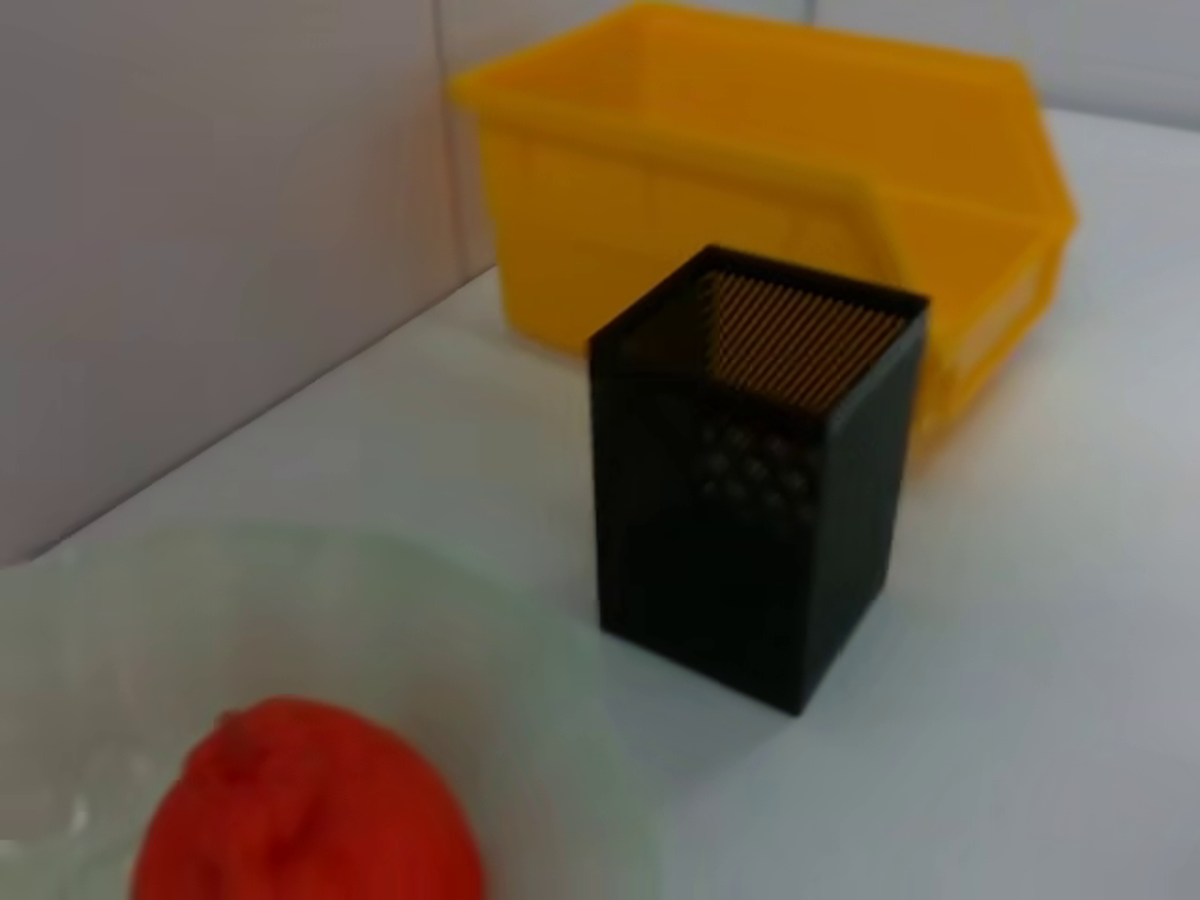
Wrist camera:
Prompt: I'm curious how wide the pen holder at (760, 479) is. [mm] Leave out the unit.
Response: 97

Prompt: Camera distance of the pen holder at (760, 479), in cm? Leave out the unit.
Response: 29.9

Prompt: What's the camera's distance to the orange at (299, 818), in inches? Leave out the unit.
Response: 9.6

